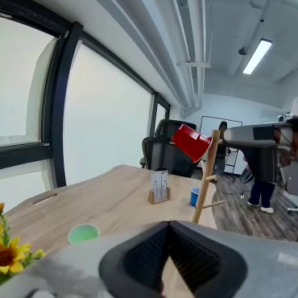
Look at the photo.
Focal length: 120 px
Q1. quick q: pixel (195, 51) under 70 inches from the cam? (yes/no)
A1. Yes.

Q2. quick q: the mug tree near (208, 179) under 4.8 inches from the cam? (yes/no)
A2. No.

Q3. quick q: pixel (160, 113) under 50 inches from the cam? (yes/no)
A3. No.

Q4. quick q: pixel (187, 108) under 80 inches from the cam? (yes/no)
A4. No.

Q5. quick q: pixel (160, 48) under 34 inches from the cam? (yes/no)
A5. No.

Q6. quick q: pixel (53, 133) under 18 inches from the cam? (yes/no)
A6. No.

